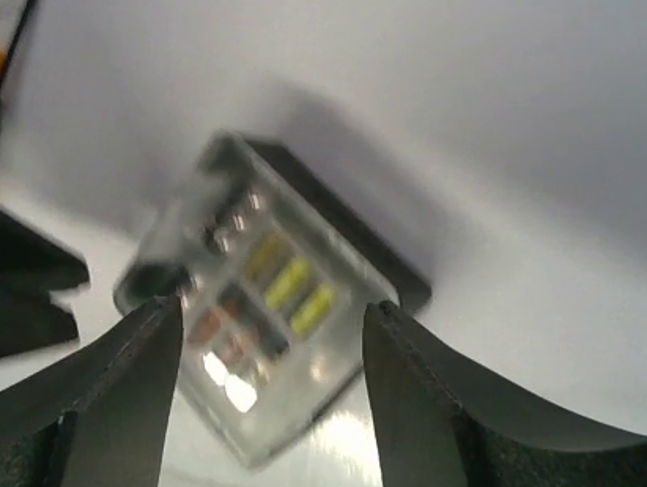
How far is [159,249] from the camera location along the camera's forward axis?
22.3 centimetres

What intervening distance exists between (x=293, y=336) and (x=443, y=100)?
0.307 feet

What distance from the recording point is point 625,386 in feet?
0.62

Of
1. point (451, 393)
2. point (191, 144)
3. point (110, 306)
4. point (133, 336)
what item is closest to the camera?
point (451, 393)

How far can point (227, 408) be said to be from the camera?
0.22m

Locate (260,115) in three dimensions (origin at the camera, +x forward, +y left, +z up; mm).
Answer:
(244, 25, 50)

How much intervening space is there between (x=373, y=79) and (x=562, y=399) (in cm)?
12.3

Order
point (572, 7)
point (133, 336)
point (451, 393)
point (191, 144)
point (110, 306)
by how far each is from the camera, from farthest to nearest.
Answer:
point (110, 306)
point (191, 144)
point (572, 7)
point (133, 336)
point (451, 393)

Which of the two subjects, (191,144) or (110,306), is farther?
(110,306)

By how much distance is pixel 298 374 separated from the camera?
207 mm

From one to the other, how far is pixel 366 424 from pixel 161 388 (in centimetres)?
12.4

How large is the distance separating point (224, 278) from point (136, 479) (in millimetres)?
116

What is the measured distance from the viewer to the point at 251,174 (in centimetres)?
20.9

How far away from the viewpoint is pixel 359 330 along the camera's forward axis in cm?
19.7

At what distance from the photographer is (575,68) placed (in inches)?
7.54

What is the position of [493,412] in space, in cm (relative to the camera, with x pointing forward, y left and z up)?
(8.2, -2.2, -2.2)

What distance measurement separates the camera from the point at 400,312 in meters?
0.13

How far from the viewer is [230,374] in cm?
21.7

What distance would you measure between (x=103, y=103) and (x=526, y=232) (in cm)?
19.7

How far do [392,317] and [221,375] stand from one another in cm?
10.8

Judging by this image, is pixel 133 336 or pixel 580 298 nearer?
pixel 133 336

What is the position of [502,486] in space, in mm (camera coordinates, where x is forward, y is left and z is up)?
(61, -17, -24)

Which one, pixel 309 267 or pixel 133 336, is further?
pixel 309 267
